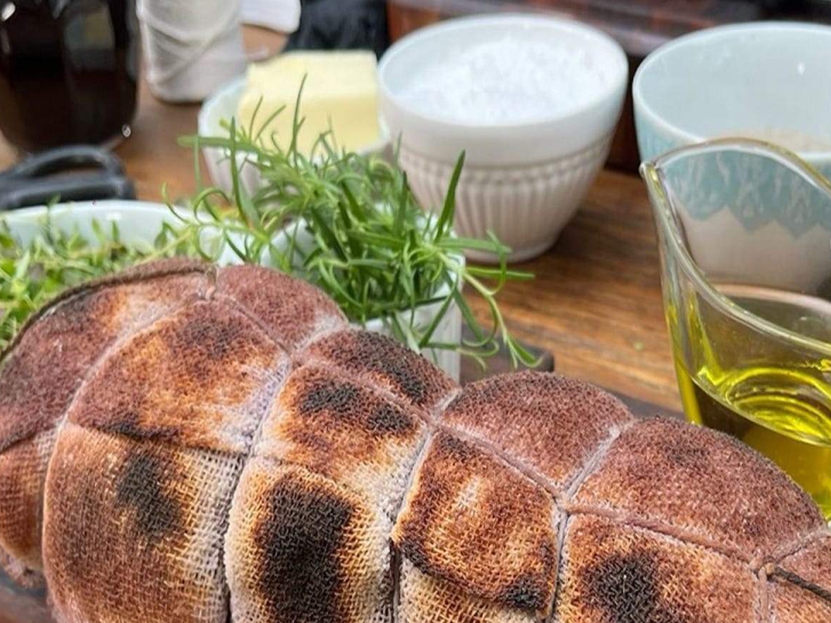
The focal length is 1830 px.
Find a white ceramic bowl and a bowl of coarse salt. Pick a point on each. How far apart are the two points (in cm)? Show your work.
White ceramic bowl: at (794, 103), depth: about 76.0 cm
Bowl of coarse salt: at (505, 118), depth: about 74.0 cm
Offset in the image plane: about 12.1 cm
Depth offset = 76.0 - 74.0 = 2.0 cm
Straight-line distance = sqrt(offset in the image plane^2 + depth offset^2) = sqrt(12.1^2 + 2.0^2) = 12.3 cm
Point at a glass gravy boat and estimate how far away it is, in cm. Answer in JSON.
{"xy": [824, 341], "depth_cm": 63.3}
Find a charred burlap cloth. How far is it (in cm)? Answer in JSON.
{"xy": [511, 615], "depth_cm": 47.8}
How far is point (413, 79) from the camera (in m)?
0.772
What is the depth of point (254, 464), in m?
0.507
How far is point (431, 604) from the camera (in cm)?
48.7
